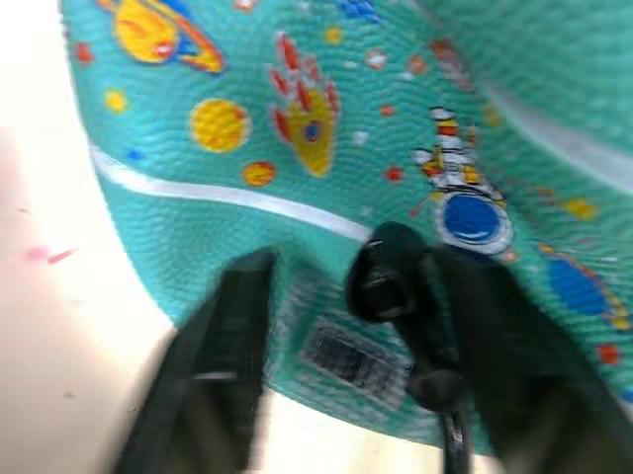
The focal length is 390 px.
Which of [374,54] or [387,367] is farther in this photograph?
[387,367]

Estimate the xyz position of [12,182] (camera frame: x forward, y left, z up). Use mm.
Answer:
(176, 140, 24)

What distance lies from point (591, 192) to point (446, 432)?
6.3cm

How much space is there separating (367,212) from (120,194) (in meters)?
0.062

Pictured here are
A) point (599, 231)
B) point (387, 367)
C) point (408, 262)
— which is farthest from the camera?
point (387, 367)

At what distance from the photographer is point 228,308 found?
0.235ft

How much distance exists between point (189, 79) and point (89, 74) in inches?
0.81

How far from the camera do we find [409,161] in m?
0.096

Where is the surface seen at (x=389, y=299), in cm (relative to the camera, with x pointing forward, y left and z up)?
(8.9, -1.7, -1.5)

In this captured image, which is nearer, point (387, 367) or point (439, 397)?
point (439, 397)

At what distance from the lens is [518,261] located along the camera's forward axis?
0.312 ft

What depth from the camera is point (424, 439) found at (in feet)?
0.367

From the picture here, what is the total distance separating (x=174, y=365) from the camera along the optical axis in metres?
0.063

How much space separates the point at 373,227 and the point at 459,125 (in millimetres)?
35

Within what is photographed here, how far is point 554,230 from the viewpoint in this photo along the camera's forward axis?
8.0 centimetres

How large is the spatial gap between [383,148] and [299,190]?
2.5 cm

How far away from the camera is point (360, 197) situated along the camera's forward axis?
104 mm

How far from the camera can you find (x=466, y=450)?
0.293 feet

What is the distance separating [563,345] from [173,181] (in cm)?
8.7

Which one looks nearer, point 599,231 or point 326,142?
point 599,231

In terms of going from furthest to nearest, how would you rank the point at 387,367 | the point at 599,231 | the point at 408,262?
the point at 387,367, the point at 408,262, the point at 599,231

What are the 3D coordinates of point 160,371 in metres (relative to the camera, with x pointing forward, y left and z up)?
(0.063, 0.026, -0.023)

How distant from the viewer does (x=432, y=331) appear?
8.9 centimetres
